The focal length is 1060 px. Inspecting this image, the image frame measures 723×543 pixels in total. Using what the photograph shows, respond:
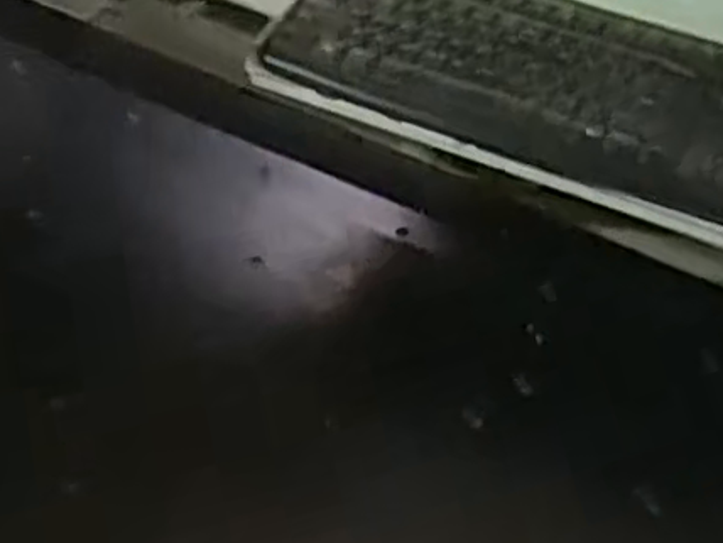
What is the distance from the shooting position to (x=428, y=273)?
912mm

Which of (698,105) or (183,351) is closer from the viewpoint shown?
(698,105)

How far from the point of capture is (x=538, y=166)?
698 millimetres

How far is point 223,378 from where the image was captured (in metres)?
0.890

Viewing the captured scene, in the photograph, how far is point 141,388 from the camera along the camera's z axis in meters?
0.913

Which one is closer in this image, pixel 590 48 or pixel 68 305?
pixel 590 48

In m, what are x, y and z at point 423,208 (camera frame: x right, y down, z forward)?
(0.053, -0.053, 0.911)

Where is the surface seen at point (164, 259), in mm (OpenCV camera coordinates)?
(-171, -10, 932)

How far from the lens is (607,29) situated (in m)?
0.731

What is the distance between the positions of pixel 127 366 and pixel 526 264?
13.84 inches

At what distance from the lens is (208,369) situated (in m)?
0.897

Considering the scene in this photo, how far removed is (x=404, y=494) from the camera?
31.65 inches

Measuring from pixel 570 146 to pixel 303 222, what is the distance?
299 mm

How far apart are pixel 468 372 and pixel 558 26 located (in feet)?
0.911

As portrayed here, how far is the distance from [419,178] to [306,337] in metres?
0.166

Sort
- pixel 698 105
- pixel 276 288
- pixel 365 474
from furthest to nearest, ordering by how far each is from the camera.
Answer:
pixel 276 288 > pixel 365 474 > pixel 698 105

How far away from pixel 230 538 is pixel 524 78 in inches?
17.05

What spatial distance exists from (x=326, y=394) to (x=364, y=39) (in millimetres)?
287

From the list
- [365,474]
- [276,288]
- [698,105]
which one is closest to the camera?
[698,105]

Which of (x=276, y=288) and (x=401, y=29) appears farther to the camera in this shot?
(x=276, y=288)

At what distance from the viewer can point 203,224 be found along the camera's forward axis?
3.068 ft

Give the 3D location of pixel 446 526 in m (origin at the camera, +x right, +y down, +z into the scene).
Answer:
(0.063, 0.189, 0.776)

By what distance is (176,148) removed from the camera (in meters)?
0.950
